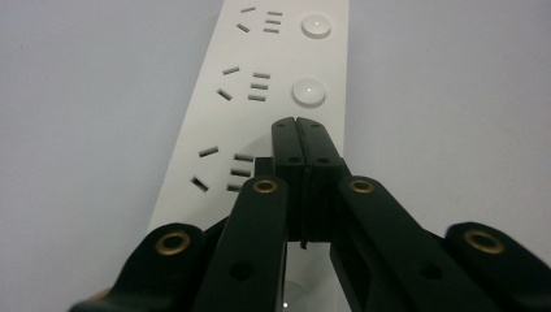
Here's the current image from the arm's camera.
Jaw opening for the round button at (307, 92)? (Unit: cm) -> Approximately 1.5 cm
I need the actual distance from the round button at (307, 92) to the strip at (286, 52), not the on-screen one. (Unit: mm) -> Approximately 27 mm
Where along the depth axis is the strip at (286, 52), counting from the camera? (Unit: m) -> Approximately 0.140 m
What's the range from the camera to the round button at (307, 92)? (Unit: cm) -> Approximately 12.8 cm
